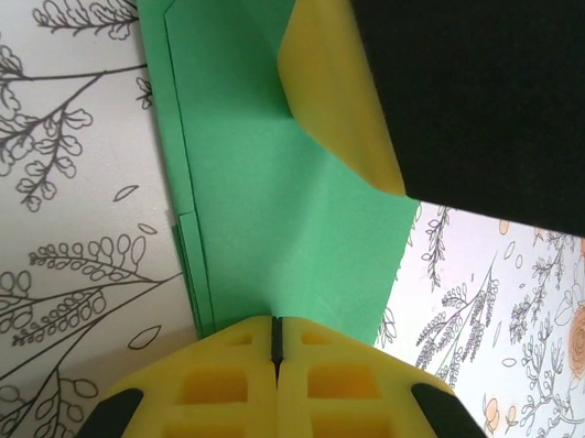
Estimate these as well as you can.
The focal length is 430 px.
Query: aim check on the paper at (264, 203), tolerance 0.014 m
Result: No
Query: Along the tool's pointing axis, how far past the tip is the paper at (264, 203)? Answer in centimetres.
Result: 1.1 cm
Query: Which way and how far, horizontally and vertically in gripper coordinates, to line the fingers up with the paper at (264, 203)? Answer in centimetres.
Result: 0.3 cm left, 2.8 cm up
